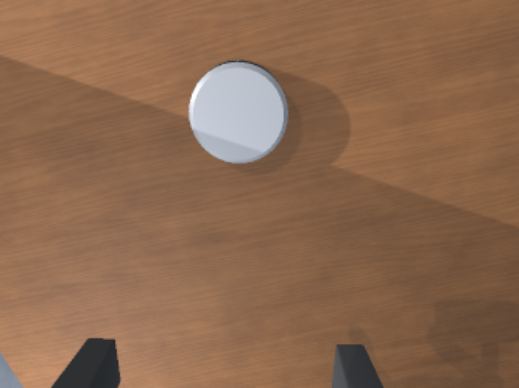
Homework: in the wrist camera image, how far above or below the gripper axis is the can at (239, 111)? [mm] Up by 48 mm.
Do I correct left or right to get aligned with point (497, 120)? Right.
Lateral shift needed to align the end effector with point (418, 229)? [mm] Right by 178 mm.
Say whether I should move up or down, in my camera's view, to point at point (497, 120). Up.
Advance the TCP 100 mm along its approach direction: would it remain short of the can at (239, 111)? Yes.
